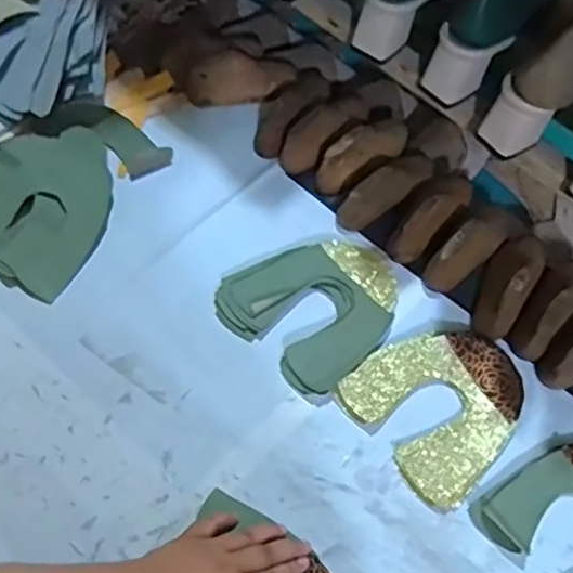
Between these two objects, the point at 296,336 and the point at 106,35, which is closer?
the point at 296,336

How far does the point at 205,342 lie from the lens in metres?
0.70

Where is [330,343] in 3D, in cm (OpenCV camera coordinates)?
(4.4, 6.6, 69.3)

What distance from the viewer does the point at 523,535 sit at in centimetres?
60.4

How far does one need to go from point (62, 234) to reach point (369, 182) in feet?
1.15

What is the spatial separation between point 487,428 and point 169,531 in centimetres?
33.0

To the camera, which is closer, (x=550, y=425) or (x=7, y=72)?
(x=550, y=425)

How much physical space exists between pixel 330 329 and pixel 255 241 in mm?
146

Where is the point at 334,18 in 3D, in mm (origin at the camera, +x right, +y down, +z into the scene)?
(48, -292, 828)

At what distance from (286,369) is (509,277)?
0.24m

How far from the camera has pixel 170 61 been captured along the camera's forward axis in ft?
2.89

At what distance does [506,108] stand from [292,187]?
0.25m

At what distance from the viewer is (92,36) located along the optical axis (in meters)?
0.81

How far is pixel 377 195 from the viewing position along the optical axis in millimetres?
781

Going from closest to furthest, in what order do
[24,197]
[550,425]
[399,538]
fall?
1. [399,538]
2. [550,425]
3. [24,197]

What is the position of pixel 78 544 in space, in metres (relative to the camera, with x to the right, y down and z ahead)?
(-0.197, 0.244, 0.567)

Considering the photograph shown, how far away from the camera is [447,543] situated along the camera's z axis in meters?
0.59

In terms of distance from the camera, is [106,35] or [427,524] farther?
[106,35]

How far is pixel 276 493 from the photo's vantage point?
2.006 feet

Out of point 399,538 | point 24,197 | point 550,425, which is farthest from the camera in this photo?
point 24,197

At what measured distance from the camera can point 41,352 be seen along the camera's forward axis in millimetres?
676

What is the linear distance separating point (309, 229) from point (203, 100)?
0.23 metres

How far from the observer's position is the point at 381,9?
74.6 centimetres
